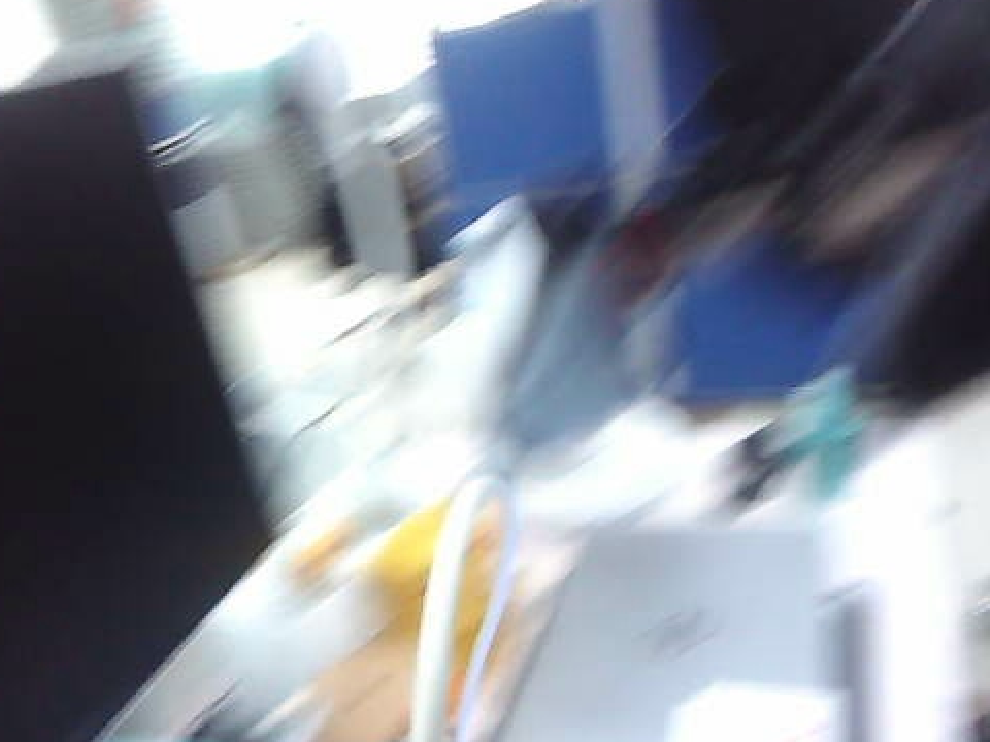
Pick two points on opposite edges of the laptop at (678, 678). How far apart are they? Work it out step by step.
Real size ≈ 22.4 cm
Edges: (526, 675), (838, 682)
Size in the image = √((838 − 526)² + (682 − 675)²) = 312 px
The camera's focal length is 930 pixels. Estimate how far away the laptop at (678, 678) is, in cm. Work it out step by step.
Distance from the camera = focal length × real size / size in the image = 930 × 22.4 / 312 = 66.8 cm
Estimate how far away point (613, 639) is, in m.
0.73
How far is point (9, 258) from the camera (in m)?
0.44
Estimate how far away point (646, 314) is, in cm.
23.8
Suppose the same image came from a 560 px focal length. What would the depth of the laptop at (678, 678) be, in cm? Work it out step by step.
Distance from the camera = focal length × real size / size in the image = 560 × 22.4 / 312 = 40.2 cm
